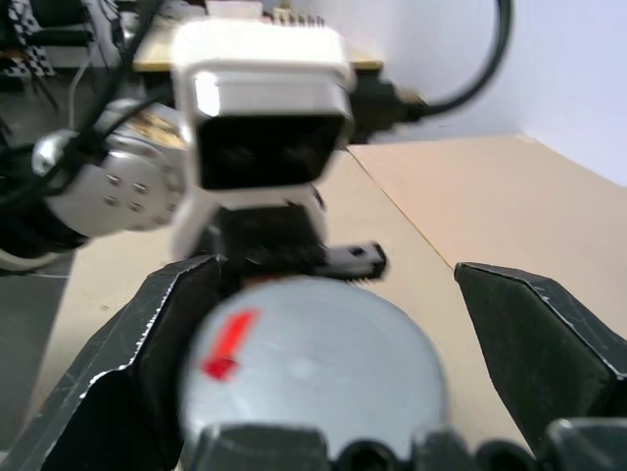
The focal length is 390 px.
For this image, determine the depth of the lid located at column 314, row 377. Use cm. 7.2
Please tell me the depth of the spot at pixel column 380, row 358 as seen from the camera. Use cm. 7.7
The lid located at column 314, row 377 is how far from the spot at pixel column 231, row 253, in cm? 6.5
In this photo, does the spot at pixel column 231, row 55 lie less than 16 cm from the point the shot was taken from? yes
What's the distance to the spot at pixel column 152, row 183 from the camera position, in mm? 196
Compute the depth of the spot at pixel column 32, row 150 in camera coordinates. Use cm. 20.2
